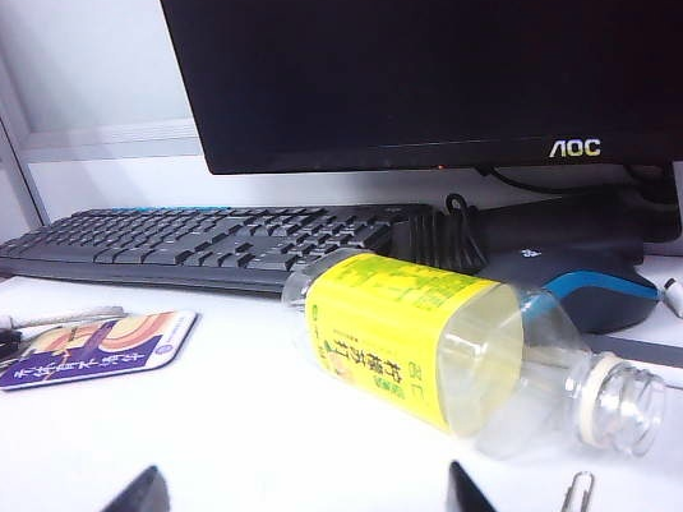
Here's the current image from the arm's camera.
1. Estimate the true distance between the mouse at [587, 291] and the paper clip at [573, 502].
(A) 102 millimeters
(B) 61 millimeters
A
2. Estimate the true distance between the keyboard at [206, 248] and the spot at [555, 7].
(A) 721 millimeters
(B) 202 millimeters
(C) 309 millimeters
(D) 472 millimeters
C
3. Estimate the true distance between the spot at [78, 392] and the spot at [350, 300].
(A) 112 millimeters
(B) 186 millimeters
B
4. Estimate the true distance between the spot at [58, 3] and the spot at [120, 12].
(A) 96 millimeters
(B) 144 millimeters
A
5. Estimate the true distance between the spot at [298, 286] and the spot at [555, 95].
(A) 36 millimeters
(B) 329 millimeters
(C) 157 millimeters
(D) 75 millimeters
C
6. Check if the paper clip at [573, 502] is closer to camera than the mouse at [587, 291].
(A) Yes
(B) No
A
